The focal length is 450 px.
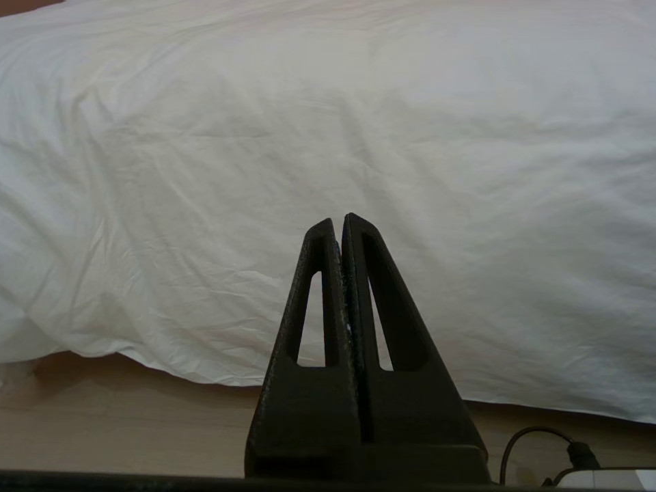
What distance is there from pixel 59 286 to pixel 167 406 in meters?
0.37

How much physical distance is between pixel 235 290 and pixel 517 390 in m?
0.38

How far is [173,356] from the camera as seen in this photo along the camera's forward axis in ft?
2.06

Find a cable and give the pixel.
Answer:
[541, 429]

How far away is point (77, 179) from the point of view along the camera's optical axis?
1.702ft

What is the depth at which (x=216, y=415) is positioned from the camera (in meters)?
0.80

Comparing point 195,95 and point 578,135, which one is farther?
point 195,95

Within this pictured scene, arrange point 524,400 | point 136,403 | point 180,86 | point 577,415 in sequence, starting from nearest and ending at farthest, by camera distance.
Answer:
point 180,86, point 524,400, point 577,415, point 136,403

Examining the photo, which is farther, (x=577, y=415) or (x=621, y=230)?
(x=577, y=415)

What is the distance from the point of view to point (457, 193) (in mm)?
480

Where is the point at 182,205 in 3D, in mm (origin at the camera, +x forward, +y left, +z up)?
(524, 175, 49)

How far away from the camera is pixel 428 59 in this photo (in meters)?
0.50

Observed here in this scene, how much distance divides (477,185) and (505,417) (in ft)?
1.59

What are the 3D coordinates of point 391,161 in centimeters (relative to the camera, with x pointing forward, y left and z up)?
(48.6, -6.8, 9.1)

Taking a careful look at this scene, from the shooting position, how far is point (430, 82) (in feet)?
1.60

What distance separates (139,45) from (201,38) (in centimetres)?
9.4

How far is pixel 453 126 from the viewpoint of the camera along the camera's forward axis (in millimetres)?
478

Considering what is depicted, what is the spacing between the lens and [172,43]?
1.854 ft
